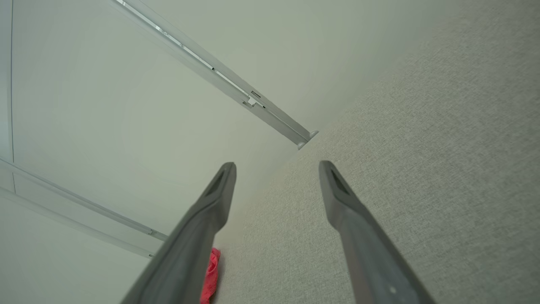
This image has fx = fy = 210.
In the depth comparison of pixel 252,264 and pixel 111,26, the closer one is pixel 252,264.
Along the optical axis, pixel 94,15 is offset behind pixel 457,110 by 417 mm.
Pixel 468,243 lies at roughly 142 mm from the camera.
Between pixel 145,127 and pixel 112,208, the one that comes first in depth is pixel 145,127.
